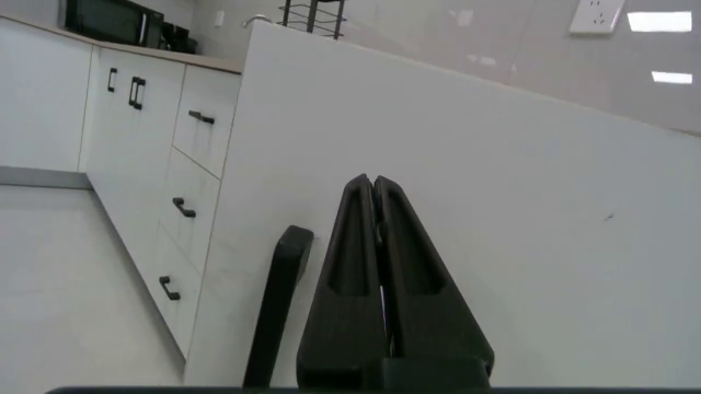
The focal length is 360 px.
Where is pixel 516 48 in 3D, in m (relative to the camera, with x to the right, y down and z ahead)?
(0.413, -0.368, 0.856)

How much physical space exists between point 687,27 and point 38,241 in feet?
6.645

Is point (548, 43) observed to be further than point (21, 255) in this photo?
No

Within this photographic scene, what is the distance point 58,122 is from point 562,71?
1936 mm

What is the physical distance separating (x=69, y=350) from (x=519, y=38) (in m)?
1.381

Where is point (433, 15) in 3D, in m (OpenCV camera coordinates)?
(0.249, -0.536, 1.027)

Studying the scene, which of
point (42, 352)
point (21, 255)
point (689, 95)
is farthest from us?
point (21, 255)

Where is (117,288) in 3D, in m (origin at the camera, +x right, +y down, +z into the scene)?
(-0.800, 0.313, 1.217)

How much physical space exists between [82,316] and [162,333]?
0.237 meters

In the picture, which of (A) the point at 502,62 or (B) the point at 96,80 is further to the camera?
(B) the point at 96,80

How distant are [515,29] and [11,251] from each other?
1773 mm

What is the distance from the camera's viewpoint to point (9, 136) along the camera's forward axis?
4.862 ft

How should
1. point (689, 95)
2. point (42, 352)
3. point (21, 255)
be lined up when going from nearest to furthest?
point (689, 95)
point (42, 352)
point (21, 255)

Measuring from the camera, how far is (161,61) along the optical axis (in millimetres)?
982

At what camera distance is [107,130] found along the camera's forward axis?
4.617 ft

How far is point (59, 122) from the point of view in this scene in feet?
5.120

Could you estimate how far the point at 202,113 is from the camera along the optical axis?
795 mm

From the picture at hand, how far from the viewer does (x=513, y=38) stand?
863 mm

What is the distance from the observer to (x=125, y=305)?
1133mm

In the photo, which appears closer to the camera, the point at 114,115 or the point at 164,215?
the point at 164,215

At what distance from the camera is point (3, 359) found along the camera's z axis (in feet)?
2.736

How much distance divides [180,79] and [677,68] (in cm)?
106.9

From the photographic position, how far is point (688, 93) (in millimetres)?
638
